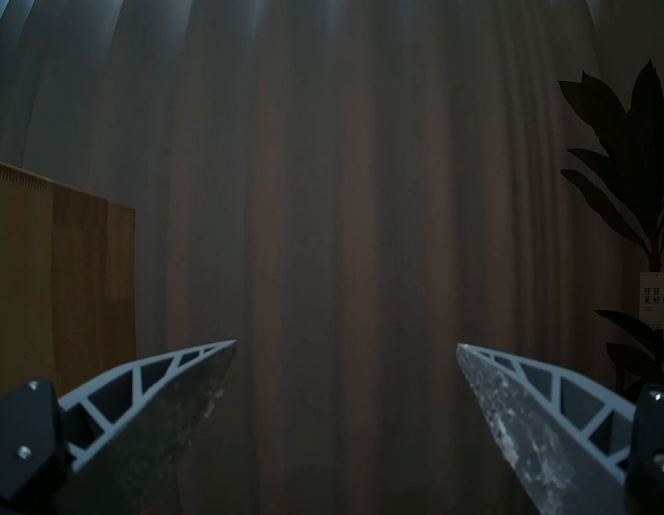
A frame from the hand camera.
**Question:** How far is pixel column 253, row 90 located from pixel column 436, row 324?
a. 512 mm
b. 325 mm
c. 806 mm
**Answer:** c

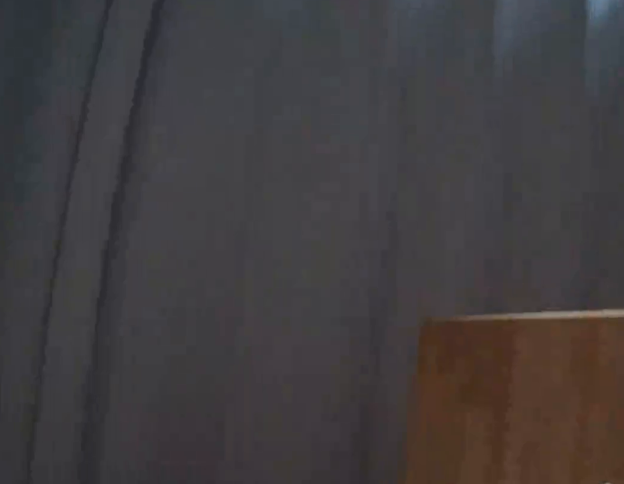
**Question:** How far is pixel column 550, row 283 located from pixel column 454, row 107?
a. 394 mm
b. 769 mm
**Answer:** a

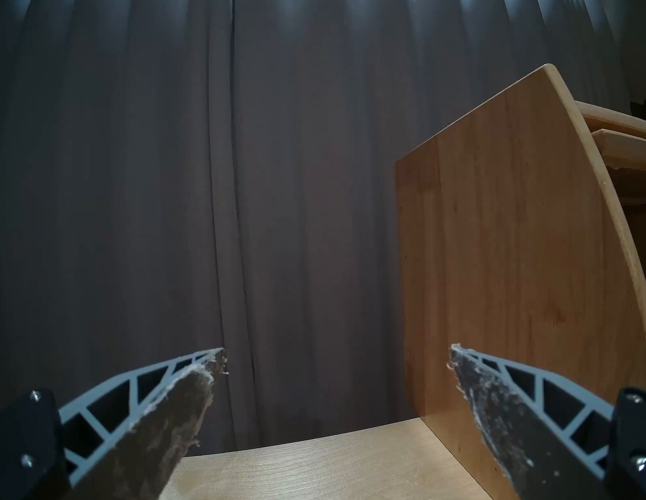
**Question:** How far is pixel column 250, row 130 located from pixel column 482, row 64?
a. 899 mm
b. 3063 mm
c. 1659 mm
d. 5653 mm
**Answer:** a

